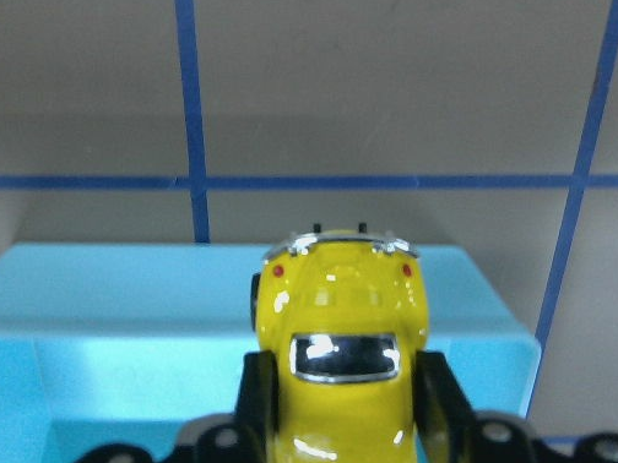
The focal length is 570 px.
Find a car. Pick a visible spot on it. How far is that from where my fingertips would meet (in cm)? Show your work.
Where the fingertips would meet: pixel (344, 389), depth ≈ 16.0 cm
Car: pixel (339, 299), depth ≈ 14.8 cm
Forward = object depth - fingertip depth = 14.8 - 16.0 = -1.2 cm
Right of the fingertips ≈ -0.2 cm
Down from the fingertips ≈ -2.8 cm
Straight-line distance = √(forward² + right² + down²) = √((-1.2)² + (-0.2)² + (-2.8)²) = 3.1 cm
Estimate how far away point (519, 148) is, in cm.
34.9
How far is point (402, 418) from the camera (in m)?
0.143
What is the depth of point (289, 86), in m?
0.331
